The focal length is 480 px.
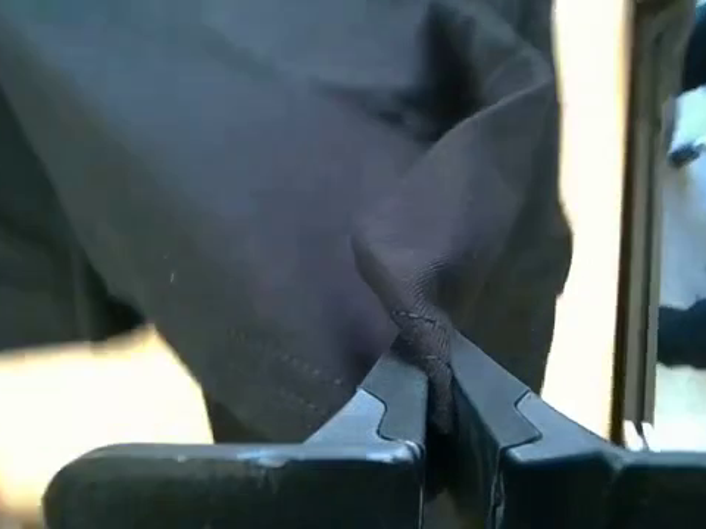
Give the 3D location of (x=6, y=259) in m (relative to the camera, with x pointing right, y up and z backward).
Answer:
(-0.252, 0.004, -0.353)

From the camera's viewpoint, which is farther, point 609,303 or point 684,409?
point 684,409

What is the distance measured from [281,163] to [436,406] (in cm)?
23.3

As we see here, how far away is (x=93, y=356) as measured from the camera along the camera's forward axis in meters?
0.349

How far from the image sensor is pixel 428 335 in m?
0.095

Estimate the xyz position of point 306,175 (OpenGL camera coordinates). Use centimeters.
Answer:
(-2.8, 5.4, -29.4)

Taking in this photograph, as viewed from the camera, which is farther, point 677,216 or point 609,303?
point 677,216

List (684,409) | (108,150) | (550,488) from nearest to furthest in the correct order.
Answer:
1. (550,488)
2. (108,150)
3. (684,409)

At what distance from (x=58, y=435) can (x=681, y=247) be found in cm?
129.5

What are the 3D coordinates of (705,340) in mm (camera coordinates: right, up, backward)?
(581, -125, -755)

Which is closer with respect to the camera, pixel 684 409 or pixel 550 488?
pixel 550 488

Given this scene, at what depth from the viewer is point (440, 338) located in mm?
93

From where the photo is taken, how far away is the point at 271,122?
0.302m

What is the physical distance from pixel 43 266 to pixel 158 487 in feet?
1.238

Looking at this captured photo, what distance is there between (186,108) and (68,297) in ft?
0.543

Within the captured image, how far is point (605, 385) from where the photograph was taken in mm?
319

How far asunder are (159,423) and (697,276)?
125.2 cm

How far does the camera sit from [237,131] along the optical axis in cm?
29.7

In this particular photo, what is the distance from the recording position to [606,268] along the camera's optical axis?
0.324m

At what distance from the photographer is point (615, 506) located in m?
0.035

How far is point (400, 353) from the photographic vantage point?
0.291ft

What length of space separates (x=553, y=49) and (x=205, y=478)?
0.377m

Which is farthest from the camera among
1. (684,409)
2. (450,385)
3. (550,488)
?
(684,409)
